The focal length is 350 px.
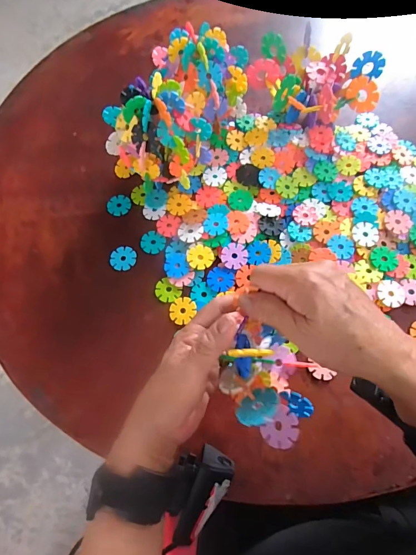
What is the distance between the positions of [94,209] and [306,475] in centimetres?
39.2

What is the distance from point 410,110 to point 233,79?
0.906 feet

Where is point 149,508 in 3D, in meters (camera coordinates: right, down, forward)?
(-0.043, 0.171, 0.262)

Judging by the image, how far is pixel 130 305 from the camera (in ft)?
1.361

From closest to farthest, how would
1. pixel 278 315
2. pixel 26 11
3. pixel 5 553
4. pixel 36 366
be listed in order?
pixel 278 315
pixel 36 366
pixel 5 553
pixel 26 11

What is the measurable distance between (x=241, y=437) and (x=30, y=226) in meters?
0.365

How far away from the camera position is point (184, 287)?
419 millimetres

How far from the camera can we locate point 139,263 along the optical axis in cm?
43.8

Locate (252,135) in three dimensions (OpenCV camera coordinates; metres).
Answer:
(0.061, -0.195, 0.486)

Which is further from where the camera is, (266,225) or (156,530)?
(266,225)

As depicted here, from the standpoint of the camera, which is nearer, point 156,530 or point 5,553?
point 156,530

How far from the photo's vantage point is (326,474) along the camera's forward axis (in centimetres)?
33.8

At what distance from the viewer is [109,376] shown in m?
0.375

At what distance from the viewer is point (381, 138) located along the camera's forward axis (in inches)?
18.98

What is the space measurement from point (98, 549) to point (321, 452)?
0.697 feet

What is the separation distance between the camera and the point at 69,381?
0.376 meters

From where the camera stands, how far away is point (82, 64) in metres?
0.570

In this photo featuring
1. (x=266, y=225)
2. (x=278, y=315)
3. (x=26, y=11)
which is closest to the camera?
(x=278, y=315)

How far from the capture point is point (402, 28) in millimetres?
564

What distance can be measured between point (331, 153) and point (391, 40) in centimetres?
25.0

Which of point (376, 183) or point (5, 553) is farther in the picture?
point (5, 553)

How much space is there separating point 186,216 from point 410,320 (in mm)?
289

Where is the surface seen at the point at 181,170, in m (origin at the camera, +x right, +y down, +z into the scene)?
(-0.032, -0.126, 0.416)
